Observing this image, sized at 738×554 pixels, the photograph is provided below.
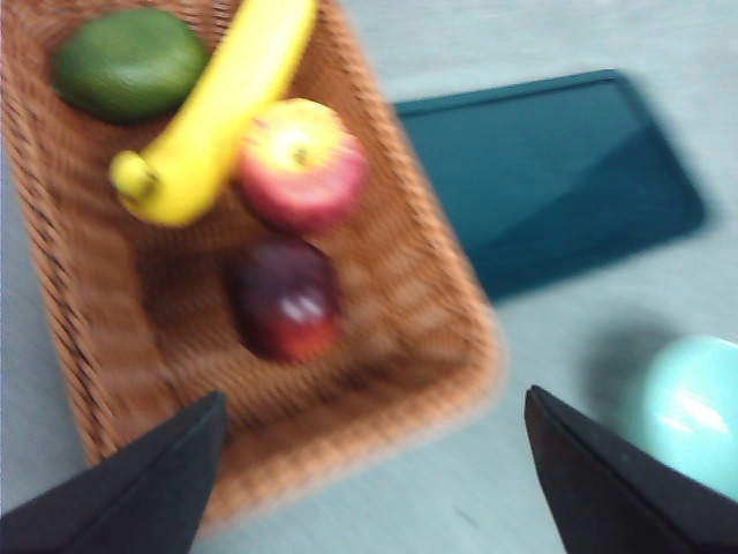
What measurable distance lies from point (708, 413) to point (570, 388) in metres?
0.11

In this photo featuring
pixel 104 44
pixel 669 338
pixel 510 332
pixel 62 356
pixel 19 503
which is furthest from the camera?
pixel 669 338

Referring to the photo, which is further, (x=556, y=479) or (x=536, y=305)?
(x=536, y=305)

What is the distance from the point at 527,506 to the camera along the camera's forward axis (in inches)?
12.35

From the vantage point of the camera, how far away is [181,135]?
274mm

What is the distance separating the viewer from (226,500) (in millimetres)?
224

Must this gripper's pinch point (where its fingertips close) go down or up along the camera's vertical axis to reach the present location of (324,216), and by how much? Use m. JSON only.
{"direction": "up", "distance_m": 0.062}

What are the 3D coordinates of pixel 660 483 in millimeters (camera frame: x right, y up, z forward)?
(43, -31, 80)

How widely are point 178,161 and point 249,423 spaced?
141mm

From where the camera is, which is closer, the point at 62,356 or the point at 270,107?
the point at 62,356

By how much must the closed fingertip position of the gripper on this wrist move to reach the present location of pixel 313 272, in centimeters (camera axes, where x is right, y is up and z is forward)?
(-3.3, 3.2, 13.7)

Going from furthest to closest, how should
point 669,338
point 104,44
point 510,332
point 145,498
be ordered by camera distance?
1. point 669,338
2. point 510,332
3. point 104,44
4. point 145,498

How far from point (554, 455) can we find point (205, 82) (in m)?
0.28

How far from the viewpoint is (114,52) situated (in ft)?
0.93

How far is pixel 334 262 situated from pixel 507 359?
0.428 ft

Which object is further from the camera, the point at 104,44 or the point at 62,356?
the point at 104,44

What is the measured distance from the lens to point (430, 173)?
37.8cm

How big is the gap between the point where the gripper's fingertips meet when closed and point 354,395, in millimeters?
174

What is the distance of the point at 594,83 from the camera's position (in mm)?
461

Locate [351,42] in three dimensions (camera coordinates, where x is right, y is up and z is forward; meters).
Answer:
(-0.016, 0.147, 0.327)

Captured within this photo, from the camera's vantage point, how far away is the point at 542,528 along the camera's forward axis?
311 millimetres

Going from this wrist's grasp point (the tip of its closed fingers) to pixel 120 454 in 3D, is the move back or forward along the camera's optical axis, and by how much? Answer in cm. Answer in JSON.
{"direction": "back", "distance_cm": 3.1}

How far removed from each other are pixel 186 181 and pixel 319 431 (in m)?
0.14

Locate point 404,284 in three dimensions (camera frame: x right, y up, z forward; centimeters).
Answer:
(1.6, -0.4, 30.8)

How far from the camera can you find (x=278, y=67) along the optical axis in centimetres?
30.1

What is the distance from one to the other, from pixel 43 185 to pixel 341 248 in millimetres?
161

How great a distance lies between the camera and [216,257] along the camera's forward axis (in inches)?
12.24
